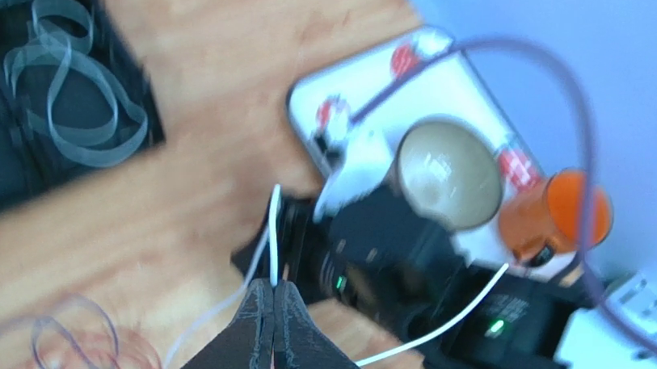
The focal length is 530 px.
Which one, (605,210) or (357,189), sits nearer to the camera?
(357,189)

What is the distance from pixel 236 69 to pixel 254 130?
0.08 meters

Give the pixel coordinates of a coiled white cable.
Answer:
(75, 96)

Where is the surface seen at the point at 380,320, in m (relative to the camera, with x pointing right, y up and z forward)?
(0.035, -0.095, 0.363)

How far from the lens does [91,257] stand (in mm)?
481

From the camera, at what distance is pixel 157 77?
1.874ft

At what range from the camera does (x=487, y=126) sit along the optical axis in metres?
0.70

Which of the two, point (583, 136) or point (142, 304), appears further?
point (583, 136)

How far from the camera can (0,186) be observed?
44.0 cm

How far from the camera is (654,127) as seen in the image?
61.3 cm

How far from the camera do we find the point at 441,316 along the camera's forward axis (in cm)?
34.0

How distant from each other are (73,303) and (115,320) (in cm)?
4.2

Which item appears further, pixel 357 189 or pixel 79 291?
pixel 79 291

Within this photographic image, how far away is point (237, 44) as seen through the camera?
62.2 cm

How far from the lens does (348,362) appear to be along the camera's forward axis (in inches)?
3.41

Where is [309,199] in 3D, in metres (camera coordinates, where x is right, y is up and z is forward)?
(-0.016, -0.013, 0.423)

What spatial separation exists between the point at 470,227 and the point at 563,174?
0.13m

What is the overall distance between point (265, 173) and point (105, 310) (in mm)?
220
